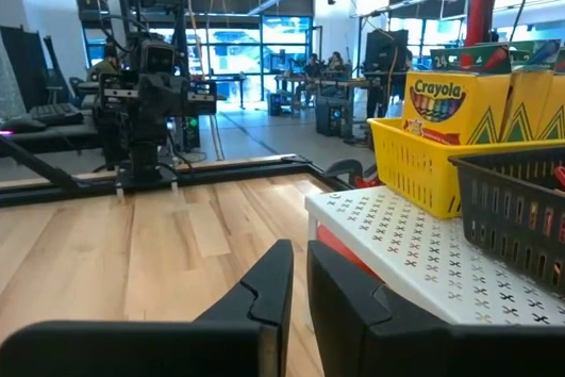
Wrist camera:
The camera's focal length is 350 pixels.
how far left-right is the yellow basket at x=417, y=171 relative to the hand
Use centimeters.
9.7 cm to the right.

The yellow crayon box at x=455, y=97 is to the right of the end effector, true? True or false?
True.

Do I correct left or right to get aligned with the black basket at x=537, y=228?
Right.

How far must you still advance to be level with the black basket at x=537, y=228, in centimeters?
4.9 cm.

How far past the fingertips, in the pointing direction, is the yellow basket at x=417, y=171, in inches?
5.8 in.

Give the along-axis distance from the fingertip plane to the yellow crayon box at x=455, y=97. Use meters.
0.143 m.

